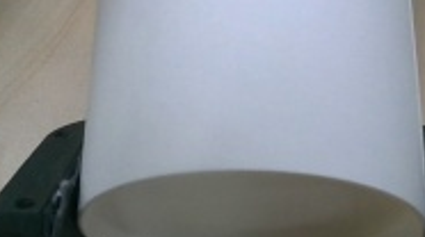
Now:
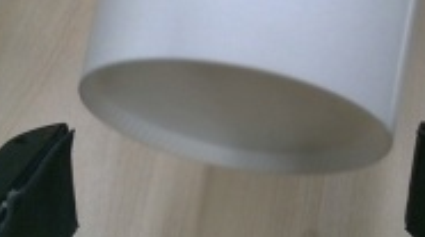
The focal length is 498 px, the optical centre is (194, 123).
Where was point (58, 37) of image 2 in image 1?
[62, 23]
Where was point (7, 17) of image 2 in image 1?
out of view
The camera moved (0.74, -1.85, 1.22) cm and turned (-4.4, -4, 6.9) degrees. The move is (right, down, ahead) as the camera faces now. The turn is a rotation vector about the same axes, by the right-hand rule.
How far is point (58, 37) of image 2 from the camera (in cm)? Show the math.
In image 1: (62, 23)
Lens distortion: small
Without the rotation = (62, 23) rotated by (4.4, 4, -6.9) degrees = (83, -1)
Shift in y = -1 - 37 = -38 px
Pixels from centre = -1 - 123 = -124 px
Depth = (focal length * move down - pixels from centre * move ahead) / shift = (498 * (-1.85) - (-124) * 1.22) / (-38) = (-921.3 - (-151.28)) / (-38) = -770.02 / (-38) = 20.3 cm
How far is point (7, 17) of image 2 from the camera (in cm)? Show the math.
In image 1: out of view, so can't triangulate
Depth ≈ 20.2 cm
